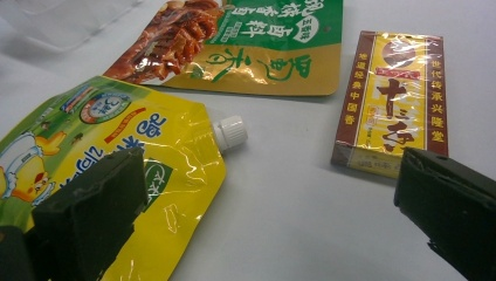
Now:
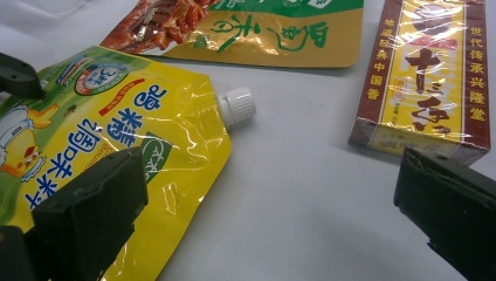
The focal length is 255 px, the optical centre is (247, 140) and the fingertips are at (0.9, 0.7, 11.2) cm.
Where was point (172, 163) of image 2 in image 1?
[172, 186]
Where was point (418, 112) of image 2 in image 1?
[387, 136]
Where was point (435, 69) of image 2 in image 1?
[402, 97]
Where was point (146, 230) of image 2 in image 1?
[150, 248]
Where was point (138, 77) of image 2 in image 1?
[140, 107]
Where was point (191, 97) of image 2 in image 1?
[188, 125]
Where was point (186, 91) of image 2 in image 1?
[184, 119]
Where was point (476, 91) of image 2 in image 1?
[437, 116]
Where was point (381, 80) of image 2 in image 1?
[356, 107]
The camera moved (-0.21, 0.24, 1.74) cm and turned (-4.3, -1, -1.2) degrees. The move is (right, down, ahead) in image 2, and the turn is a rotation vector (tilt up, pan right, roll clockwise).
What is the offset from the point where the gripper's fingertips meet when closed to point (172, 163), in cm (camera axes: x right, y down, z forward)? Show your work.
In image 1: (172, 186)
Lens distortion: small
Without the rotation = (172, 186) rotated by (4.3, 1, 1.2) degrees = (177, 165)
Parallax in x = 177 - 172 = 5 px, too small to triangulate
Depth ≈ 14.7 cm
Right of the camera = (x - centre x) * depth / focal length = (172 - 247) * 14.7 / 255 = -4.3 cm
Down from the camera = (y - centre y) * depth / focal length = (163 - 140) * 14.7 / 255 = 1.3 cm
Offset = (right, down, depth) - fingertips = (-4.3, 1.3, 14.7) - (0.9, 0.7, 11.2) = (-5.2, 0.6, 3.5) cm
Between the fingers? no
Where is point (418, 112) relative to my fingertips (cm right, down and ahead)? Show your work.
In image 1: (387, 136)
Lens distortion: small
Without the rotation = (387, 136) rotated by (4.3, 1, 1.2) degrees = (394, 120)
Parallax in x = 394 - 418 = -24 px
Pixels from centre = 394 - 247 = 147 px
Depth = (focal length * move right - pixels from centre * move ahead) / parallax = (255 * (-0.21) - 147 * 1.74) / (-24) = (-53.55 - 255.78) / (-24) = -309.33 / (-24) = 12.9 cm
Right of the camera = (x - centre x) * depth / focal length = (418 - 247) * 12.9 / 255 = 8.7 cm
Down from the camera = (y - centre y) * depth / focal length = (112 - 140) * 12.9 / 255 = -1.4 cm
Offset = (right, down, depth) - fingertips = (8.7, -1.4, 12.9) - (0.9, 0.7, 11.2) = (7.8, -2.1, 1.7) cm
Between the fingers? no
